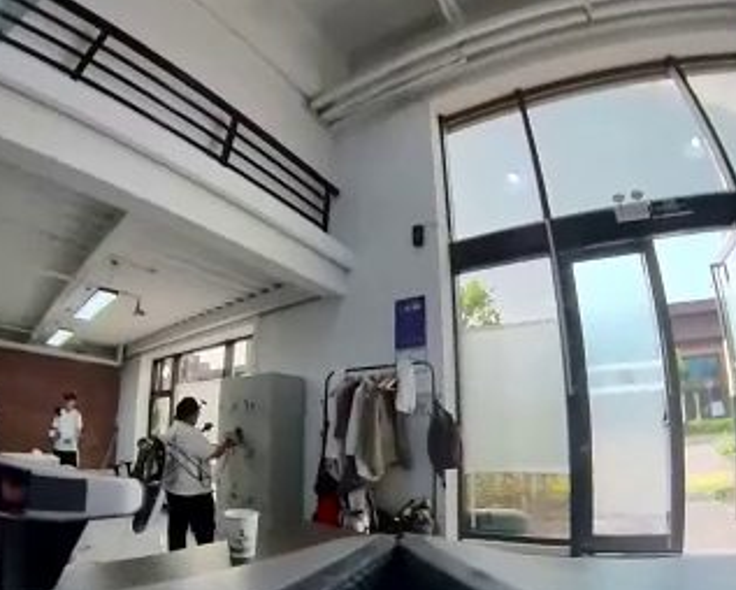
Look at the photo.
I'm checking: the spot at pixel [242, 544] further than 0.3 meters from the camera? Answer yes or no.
Yes
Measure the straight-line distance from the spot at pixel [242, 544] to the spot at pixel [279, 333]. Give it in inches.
130.2 inches
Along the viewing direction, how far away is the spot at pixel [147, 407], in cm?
574.8 centimeters
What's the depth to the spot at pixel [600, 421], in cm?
205.9 centimeters
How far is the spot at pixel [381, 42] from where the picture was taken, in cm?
410.2 centimeters
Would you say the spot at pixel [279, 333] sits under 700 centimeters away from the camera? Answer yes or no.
Yes
